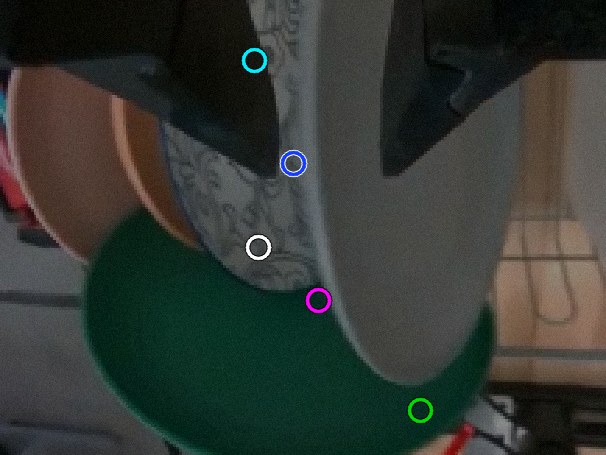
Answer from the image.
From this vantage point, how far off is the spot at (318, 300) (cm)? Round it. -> 29 cm
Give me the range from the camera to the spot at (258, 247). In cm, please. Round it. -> 27 cm
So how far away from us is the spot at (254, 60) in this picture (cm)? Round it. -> 9 cm
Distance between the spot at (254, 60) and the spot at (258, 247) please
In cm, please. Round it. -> 19 cm
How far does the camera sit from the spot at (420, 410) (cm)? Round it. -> 24 cm
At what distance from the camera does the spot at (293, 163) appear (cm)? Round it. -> 29 cm
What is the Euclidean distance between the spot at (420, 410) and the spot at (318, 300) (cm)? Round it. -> 9 cm
